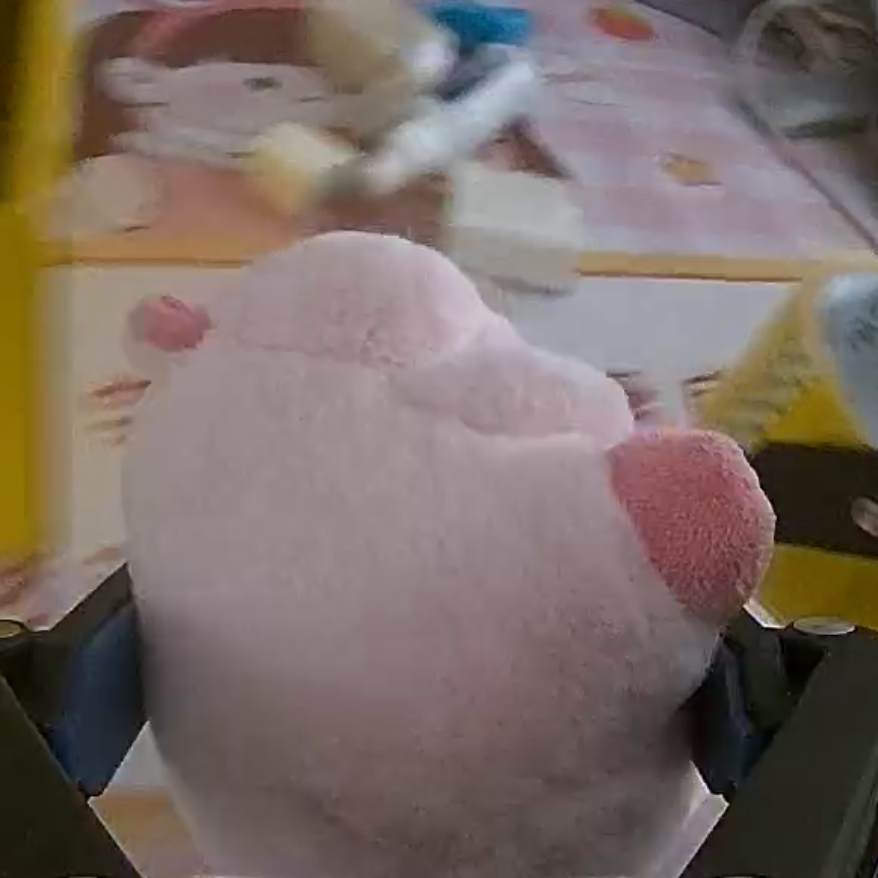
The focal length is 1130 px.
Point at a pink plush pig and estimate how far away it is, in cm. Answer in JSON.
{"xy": [413, 561], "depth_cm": 10.5}
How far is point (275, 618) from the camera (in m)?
0.107
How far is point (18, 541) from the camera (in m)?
0.272
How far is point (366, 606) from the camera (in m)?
0.105
